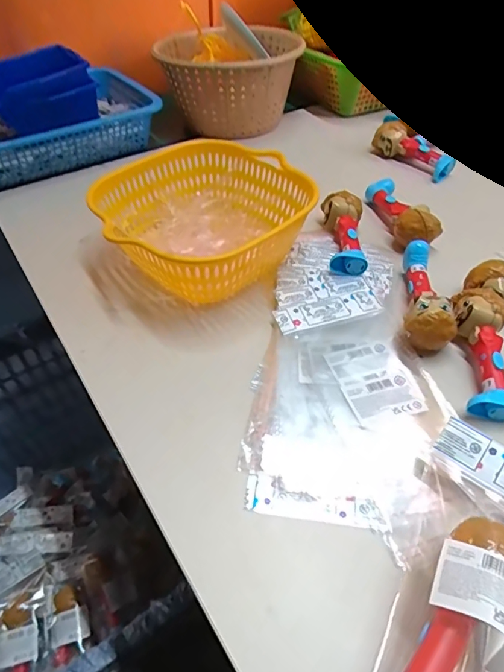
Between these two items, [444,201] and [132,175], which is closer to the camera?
[132,175]

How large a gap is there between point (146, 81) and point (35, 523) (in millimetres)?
886

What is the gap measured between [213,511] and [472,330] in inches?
10.63

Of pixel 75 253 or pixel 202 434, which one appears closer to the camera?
pixel 202 434

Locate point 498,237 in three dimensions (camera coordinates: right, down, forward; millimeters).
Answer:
(311, -124, 572)

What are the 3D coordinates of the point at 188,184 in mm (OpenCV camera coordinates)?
(-77, -182, 546)

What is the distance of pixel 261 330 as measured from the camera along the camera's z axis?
42.6 cm

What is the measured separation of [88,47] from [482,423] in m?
0.87

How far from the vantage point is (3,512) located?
94.1cm

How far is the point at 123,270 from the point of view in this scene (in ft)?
1.63

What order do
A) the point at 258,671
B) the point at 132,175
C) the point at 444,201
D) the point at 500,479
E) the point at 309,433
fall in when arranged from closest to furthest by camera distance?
the point at 258,671 → the point at 500,479 → the point at 309,433 → the point at 132,175 → the point at 444,201

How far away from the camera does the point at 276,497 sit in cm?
31.9

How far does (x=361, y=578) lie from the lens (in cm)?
28.7

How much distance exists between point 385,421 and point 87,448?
3.172ft

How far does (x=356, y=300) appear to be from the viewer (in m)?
0.45

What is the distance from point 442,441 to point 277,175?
329mm

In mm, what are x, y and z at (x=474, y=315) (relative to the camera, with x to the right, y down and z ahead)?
(195, -18, 397)

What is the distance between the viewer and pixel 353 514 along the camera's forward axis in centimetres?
31.0

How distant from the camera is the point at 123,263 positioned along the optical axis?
505 mm

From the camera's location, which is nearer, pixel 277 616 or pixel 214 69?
pixel 277 616

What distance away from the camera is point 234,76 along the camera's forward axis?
64.3cm

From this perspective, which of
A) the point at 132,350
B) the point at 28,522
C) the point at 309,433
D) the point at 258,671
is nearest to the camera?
the point at 258,671

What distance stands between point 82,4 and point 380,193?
60.7cm
